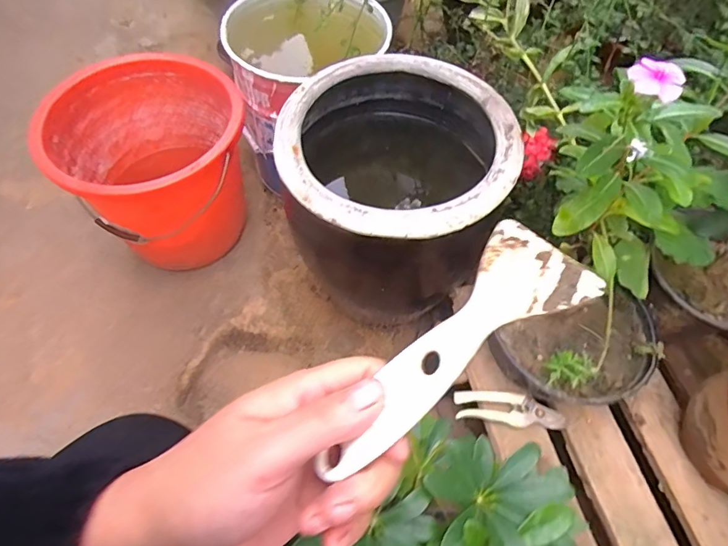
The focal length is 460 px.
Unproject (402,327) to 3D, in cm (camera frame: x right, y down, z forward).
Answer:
(7.3, 10.4, 87.7)

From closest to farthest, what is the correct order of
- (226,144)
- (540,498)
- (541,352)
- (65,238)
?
(540,498), (541,352), (226,144), (65,238)

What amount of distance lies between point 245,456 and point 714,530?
0.717m

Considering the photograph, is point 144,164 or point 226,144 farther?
point 144,164

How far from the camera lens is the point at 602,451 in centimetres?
65.2

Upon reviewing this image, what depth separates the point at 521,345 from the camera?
0.652m

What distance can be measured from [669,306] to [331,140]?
57.4 cm

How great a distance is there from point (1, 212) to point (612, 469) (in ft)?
3.918

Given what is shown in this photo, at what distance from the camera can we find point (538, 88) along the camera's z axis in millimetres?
592

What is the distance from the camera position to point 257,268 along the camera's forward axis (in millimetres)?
946

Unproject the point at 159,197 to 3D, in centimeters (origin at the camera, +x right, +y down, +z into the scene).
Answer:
(-31.3, -11.5, 70.7)

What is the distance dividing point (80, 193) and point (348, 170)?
430 mm

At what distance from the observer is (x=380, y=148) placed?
837mm

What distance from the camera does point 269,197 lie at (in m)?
1.032

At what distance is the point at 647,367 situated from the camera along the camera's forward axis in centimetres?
64.1

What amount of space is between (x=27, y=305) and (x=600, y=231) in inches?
37.39

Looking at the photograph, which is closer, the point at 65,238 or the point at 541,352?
the point at 541,352

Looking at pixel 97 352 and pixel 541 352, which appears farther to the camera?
pixel 97 352

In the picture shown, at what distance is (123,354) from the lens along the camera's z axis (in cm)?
84.0

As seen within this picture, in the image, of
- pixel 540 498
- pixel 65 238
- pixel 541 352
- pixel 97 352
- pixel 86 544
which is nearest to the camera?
pixel 86 544

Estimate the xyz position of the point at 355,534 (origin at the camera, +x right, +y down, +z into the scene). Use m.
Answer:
(-0.004, 0.113, 0.201)

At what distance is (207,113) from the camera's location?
3.016ft

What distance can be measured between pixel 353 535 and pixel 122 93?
88.3cm
